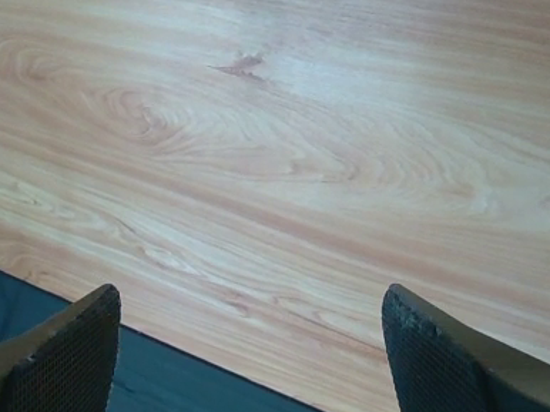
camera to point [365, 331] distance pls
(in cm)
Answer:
29.4 centimeters.
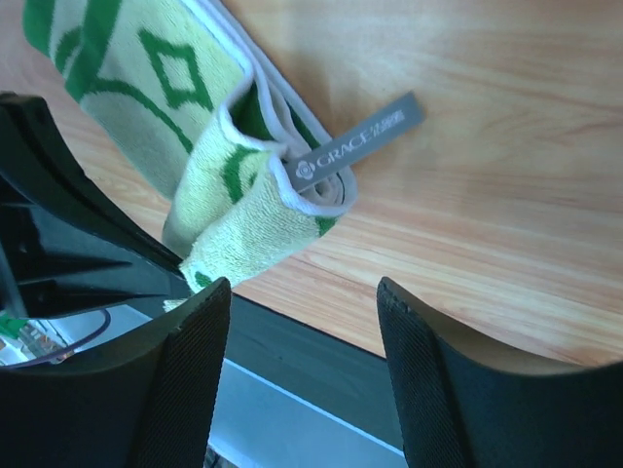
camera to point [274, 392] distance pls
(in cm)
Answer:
39.7 centimeters.
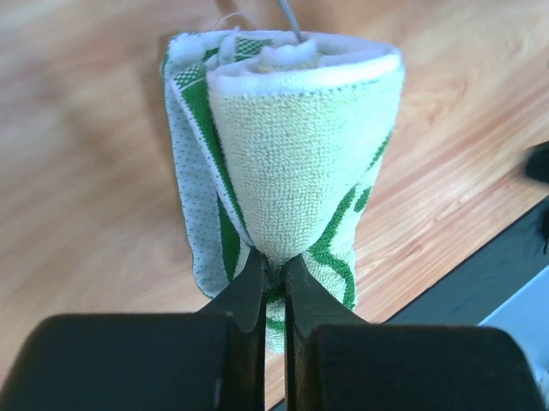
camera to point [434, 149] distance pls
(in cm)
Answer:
21.7 centimeters.
